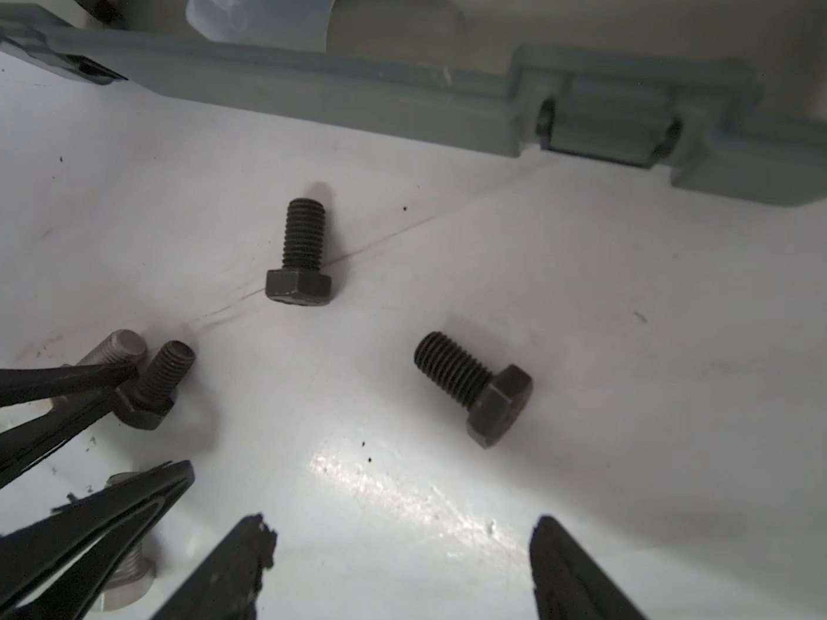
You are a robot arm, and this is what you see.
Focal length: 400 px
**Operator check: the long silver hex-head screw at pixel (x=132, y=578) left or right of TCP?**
left

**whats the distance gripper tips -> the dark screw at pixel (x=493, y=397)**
4.2cm

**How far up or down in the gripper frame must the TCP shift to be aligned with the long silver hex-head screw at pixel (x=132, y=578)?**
8.9cm down

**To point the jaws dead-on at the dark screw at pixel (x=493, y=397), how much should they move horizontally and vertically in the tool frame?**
2.8cm right, then 2.1cm up

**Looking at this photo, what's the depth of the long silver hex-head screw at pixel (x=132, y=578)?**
17.4cm

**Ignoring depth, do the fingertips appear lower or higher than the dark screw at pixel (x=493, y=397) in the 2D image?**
lower

